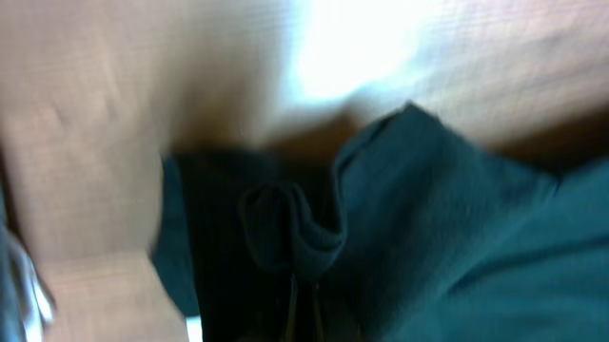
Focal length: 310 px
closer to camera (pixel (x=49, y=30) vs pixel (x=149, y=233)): pixel (x=49, y=30)
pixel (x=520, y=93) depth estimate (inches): 9.1
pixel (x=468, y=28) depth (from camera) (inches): 8.4
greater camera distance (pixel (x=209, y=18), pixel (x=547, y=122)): pixel (x=547, y=122)
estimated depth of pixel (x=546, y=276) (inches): 10.0
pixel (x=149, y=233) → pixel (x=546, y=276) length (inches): 12.9
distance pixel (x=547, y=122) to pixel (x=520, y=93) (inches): 1.4
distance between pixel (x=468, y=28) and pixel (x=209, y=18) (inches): 6.9
